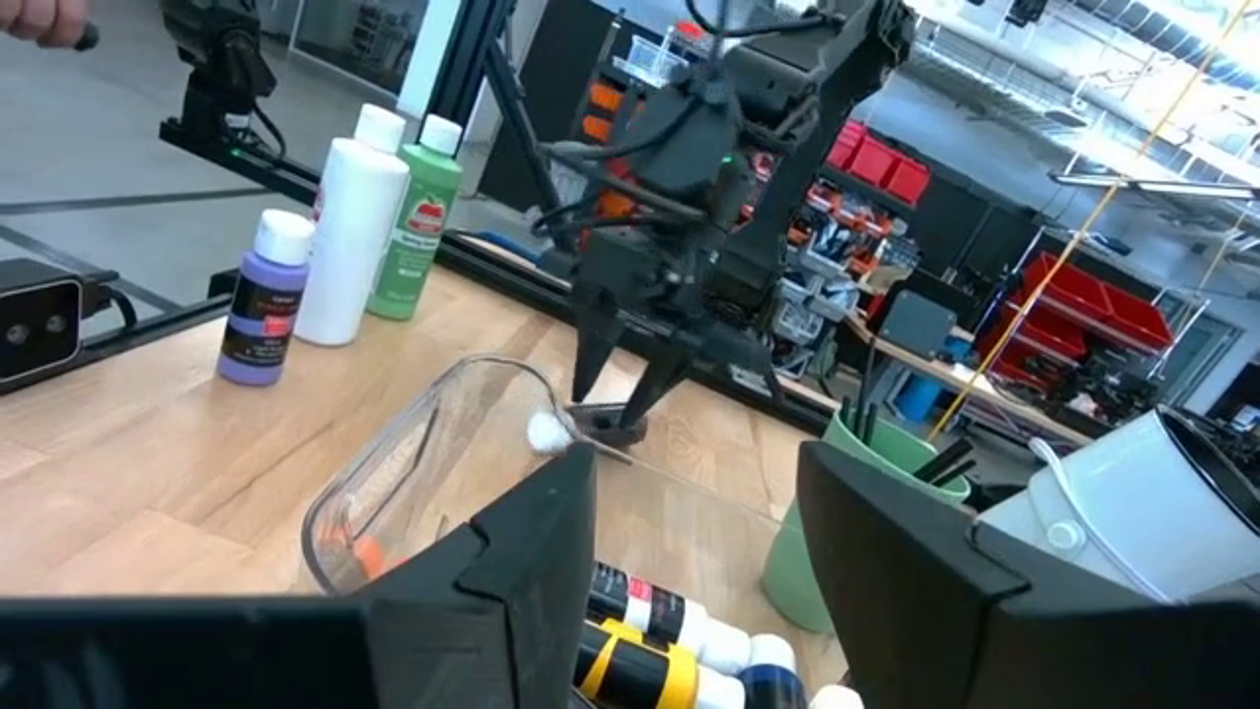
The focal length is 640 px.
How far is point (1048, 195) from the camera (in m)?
3.805
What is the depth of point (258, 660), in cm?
3.6
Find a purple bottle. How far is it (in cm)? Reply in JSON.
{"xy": [268, 296], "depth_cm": 34.9}
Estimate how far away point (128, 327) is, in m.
0.367
